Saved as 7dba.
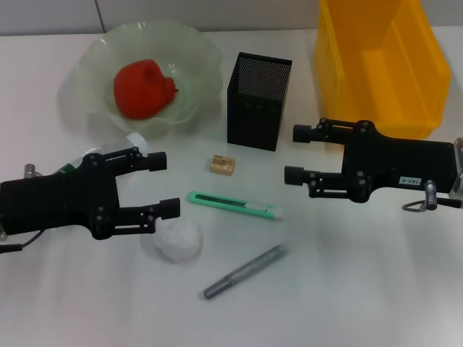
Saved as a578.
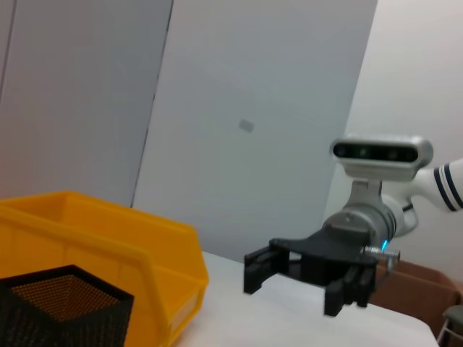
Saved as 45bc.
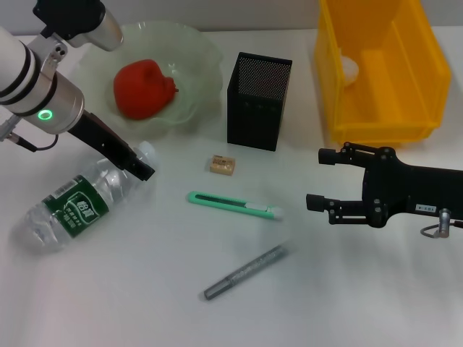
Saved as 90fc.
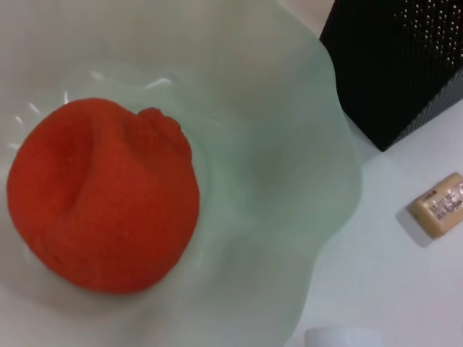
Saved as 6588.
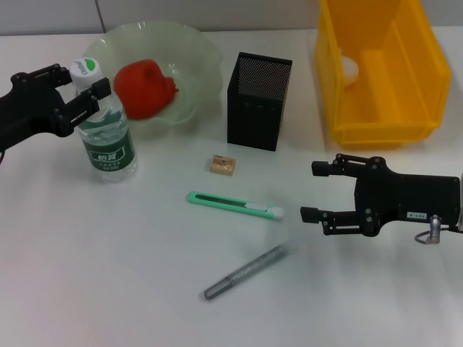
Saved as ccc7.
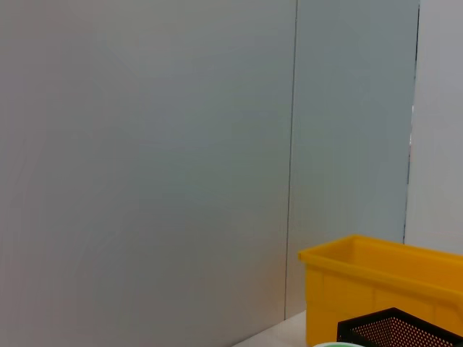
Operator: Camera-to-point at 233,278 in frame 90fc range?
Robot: 20.8 centimetres
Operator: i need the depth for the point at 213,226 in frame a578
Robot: 93.4 centimetres
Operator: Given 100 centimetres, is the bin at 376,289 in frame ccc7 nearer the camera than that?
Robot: yes
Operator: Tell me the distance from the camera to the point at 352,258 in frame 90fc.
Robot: 23.3 centimetres
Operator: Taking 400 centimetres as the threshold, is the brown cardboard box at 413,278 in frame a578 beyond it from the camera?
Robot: no
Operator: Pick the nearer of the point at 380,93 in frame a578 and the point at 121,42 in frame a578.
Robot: the point at 121,42 in frame a578
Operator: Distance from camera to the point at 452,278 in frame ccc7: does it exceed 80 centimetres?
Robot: no
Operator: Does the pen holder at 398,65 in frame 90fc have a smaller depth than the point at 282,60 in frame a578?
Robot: yes
